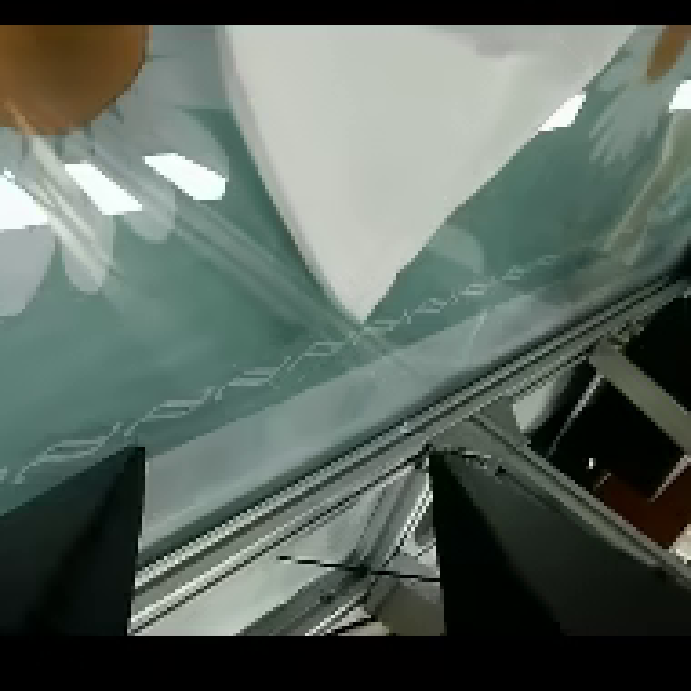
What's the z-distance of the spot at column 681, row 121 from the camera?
Its depth is about 48.6 cm.
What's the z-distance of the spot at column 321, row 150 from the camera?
Its depth is about 24.6 cm.
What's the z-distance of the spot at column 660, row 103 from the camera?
Its depth is about 44.1 cm.
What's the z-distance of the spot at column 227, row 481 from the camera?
Its depth is about 31.6 cm.
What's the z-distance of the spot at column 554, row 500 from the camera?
Its depth is about 43.0 cm.
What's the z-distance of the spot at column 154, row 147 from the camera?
Its depth is about 19.6 cm.
